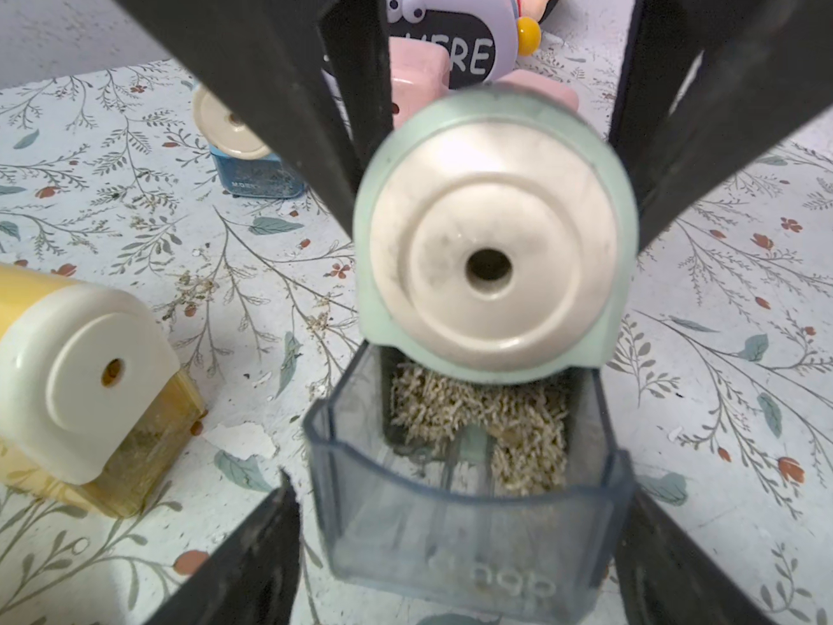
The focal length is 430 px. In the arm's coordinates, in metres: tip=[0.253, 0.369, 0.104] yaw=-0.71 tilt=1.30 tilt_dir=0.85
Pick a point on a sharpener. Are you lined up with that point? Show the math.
Sharpener: at (490, 241)
Spot straight below the gripper: (446, 614)
Gap right in the picture ≈ 0.002 m
Gap up in the picture ≈ 0.023 m
Picture right, in the arm's axes = (cos(yaw), sin(yaw)) = (cos(-0.71), sin(-0.71)) = (0.758, -0.652)
Picture up, in the arm's axes = (-sin(yaw), cos(yaw)) = (0.652, 0.758)
Move = gap right · picture right + gap up · picture up = 0.002 · (0.758, -0.652) + 0.023 · (0.652, 0.758) = (0.017, 0.016) m
Target = tip + move = (0.253, 0.369) + (0.017, 0.016) = (0.270, 0.385) m
Distance to move = √(0.017² + 0.016²) = 0.023 m
Lined up (within 0.02 m)? 0.023 ≥ 0.02, so no
